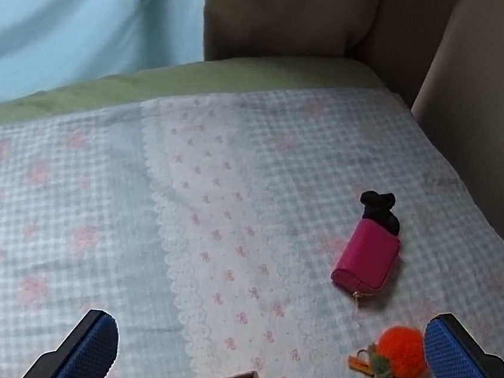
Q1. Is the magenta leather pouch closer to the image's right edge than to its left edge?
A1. yes

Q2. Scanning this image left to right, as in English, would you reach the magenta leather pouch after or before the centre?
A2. after

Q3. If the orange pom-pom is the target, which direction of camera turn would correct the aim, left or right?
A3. right

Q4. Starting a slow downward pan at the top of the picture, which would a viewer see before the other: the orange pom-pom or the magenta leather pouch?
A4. the magenta leather pouch

